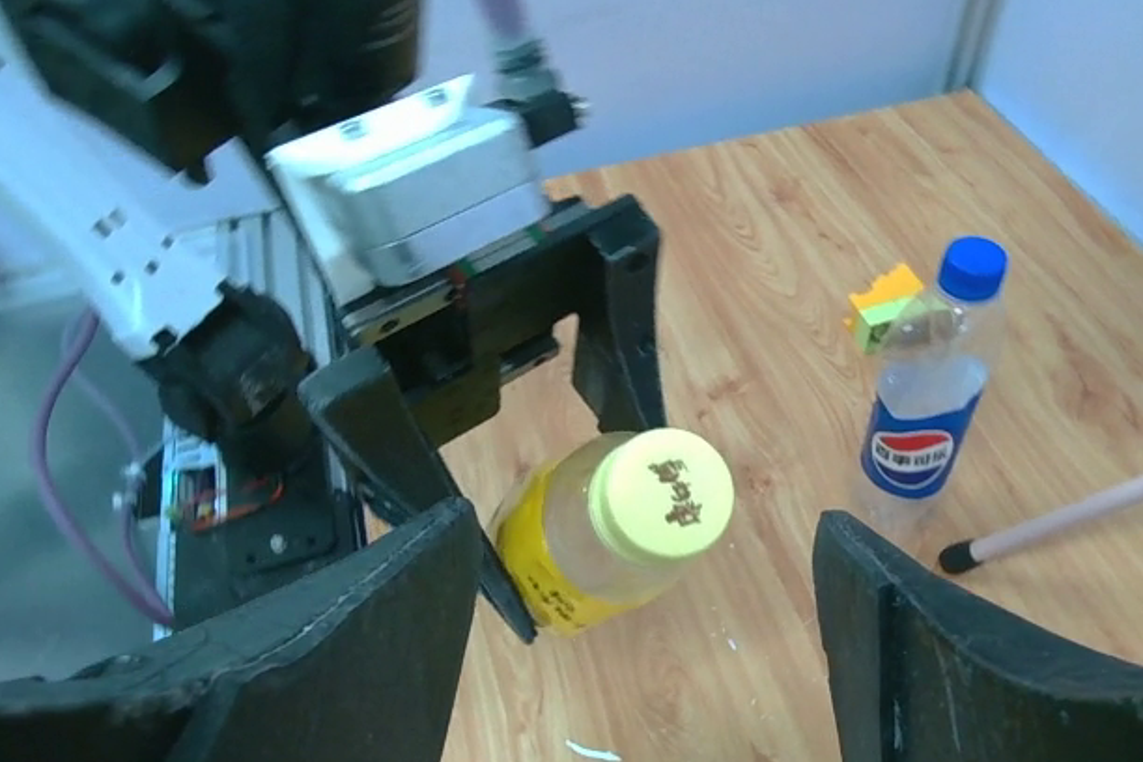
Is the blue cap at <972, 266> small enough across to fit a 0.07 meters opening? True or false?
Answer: true
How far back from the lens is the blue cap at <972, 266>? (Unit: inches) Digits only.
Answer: 14.9
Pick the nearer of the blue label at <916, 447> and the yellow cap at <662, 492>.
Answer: yellow cap
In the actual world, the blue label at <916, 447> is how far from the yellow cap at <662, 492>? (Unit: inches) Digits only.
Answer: 12.3
